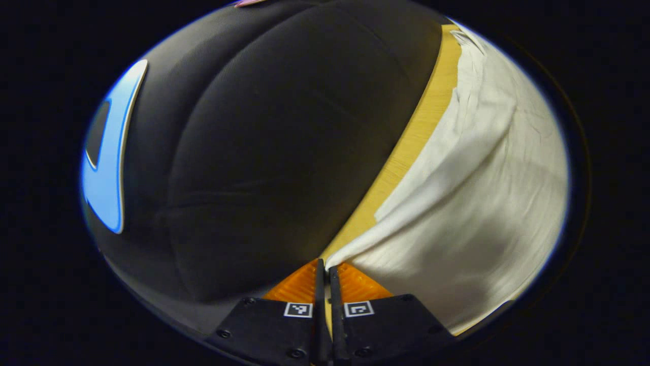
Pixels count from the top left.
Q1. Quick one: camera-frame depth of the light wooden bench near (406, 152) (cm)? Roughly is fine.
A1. 23 cm

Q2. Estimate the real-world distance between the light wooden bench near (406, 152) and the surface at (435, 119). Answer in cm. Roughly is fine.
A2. 8 cm

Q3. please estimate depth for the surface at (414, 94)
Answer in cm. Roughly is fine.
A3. 21 cm

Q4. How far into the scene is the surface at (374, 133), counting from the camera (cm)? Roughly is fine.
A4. 21 cm

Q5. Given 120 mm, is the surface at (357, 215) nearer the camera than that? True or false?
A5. false

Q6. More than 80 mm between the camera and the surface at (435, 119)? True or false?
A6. true

